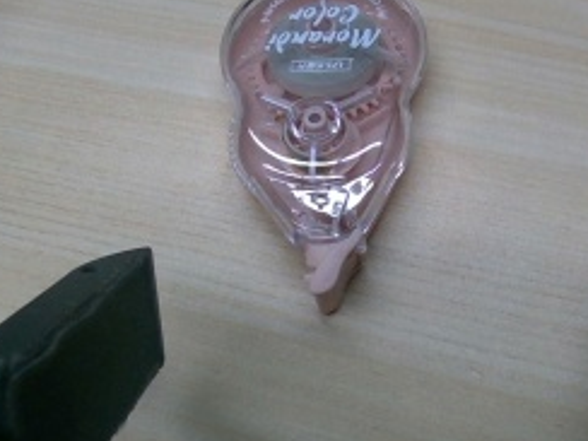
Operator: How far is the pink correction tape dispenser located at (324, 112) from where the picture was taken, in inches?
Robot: 4.6
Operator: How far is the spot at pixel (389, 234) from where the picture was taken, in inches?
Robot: 4.6
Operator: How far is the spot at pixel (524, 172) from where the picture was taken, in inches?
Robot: 4.7
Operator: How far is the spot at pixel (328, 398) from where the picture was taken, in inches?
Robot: 4.0
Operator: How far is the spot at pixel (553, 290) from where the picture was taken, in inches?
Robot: 4.1
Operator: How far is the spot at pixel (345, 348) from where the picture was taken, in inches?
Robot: 4.2
